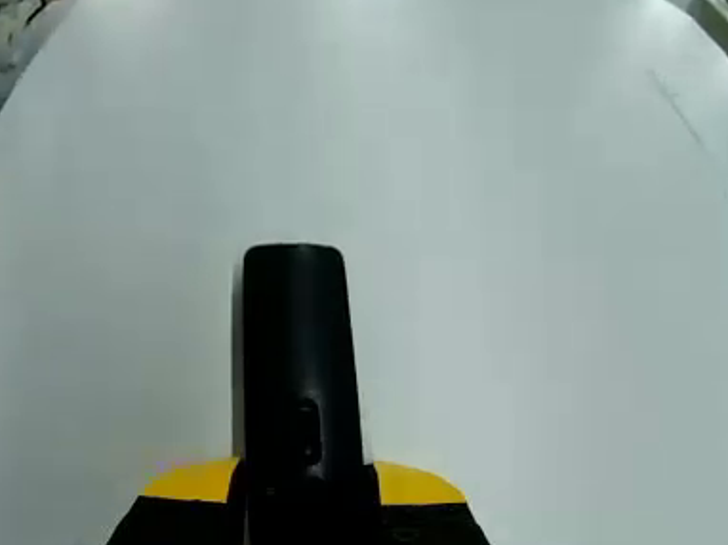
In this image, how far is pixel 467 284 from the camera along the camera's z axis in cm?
16.3

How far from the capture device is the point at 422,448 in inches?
5.24

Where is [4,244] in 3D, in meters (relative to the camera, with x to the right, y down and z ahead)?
(-0.174, -0.014, 0.139)

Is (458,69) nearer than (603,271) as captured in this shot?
No

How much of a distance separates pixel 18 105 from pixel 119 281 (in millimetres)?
180

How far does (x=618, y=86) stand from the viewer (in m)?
0.269

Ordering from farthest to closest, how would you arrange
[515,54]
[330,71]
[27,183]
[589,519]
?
[515,54]
[330,71]
[27,183]
[589,519]

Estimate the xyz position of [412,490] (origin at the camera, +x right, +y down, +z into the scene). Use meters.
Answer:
(0.013, 0.053, 0.087)

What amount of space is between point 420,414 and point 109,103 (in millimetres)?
228

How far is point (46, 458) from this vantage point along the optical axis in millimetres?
106

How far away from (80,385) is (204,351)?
5.3 cm

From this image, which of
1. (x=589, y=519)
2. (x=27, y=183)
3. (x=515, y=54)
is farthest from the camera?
(x=515, y=54)

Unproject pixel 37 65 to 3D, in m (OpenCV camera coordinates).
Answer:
(-0.240, -0.161, 0.199)

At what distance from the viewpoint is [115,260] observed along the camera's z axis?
0.146 meters

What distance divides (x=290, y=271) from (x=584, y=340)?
131 millimetres

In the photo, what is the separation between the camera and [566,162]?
8.17 inches

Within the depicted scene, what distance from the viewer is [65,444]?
11.1 centimetres

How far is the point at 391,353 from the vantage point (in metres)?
0.147

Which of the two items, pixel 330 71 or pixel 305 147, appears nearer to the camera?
pixel 305 147

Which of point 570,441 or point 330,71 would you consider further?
point 330,71

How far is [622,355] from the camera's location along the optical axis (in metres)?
0.160

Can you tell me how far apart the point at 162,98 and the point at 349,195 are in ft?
0.405

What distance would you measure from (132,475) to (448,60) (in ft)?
0.923
